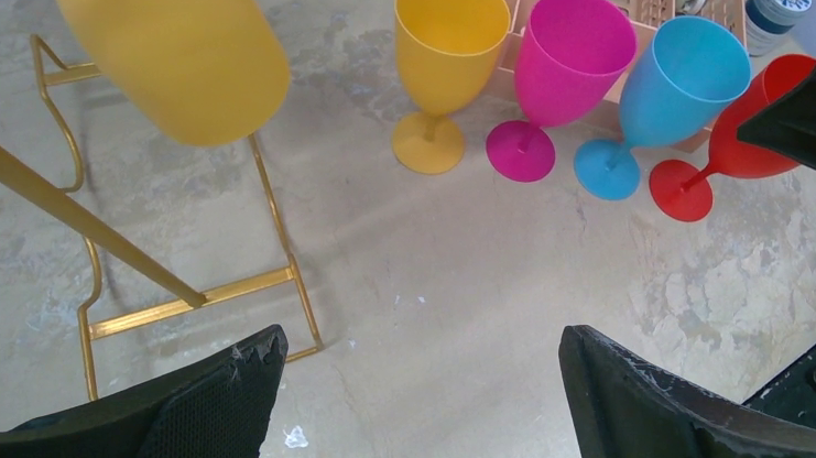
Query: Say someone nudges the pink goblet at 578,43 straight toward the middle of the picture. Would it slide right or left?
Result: left
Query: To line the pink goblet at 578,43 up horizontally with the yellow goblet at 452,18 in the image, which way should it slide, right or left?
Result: left
